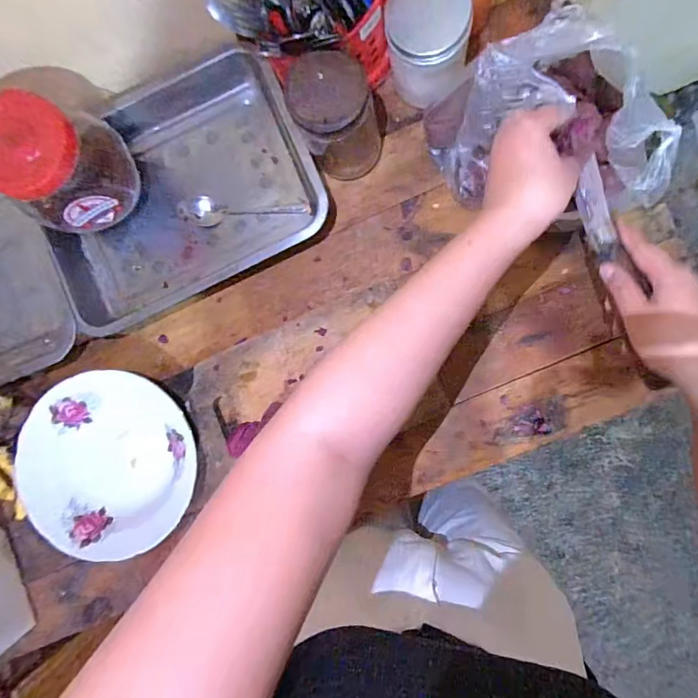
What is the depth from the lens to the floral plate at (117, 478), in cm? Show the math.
Edge pixels: (106, 369), (105, 562)
True span across the view ≈ 23.2 cm
Apparent span = sqrt((106 - 105)^2 + (562 - 369)^2) = 193 px
Focal length ≈ 430 px
Depth = focal length * true span / apparent span = 430 * 23.2 / 193 = 51.7 cm
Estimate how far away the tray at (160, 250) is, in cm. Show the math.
Edge pixels: (49, 244), (297, 131)
True span across the view ≈ 33.4 cm
Apparent span = sqrt((297 - 49)^2 + (244 - 131)^2) = 273 px
Depth = focal length * true span / apparent span = 430 * 33.4 / 273 = 52.6 cm
